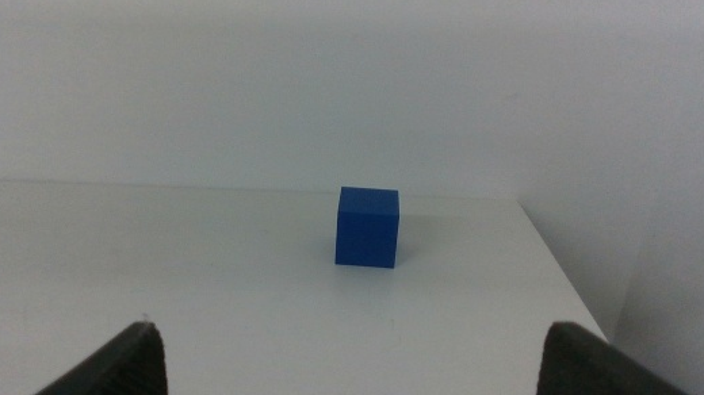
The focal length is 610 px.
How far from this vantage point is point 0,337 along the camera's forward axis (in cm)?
39.9

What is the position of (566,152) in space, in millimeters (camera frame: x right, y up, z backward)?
(220, 46, -649)

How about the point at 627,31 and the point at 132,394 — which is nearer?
the point at 132,394

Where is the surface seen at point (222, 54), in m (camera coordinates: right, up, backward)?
(-0.125, 0.139, -0.590)

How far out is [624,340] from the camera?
28.03 inches

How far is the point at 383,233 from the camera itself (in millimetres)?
502

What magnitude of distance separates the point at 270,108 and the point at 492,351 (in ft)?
1.07

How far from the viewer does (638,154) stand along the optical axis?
2.144 feet

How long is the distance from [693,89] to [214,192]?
0.48 m

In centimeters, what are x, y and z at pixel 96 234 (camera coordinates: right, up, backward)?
(-23.1, -3.4, -54.1)

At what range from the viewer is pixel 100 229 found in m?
0.55

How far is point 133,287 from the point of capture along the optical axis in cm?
46.7

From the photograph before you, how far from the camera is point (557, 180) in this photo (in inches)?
26.06

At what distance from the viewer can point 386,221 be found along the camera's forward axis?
0.49 metres

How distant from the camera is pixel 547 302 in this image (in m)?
0.49

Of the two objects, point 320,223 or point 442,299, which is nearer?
point 442,299

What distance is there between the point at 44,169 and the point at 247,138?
0.22m

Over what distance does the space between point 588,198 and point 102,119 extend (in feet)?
1.69

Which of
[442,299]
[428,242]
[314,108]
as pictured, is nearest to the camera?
[442,299]

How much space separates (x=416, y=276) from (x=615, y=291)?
12.86 inches

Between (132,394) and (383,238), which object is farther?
(383,238)

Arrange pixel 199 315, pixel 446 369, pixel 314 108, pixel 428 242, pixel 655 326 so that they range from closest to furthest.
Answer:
pixel 446 369
pixel 199 315
pixel 428 242
pixel 314 108
pixel 655 326

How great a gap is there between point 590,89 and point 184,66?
39.9 centimetres
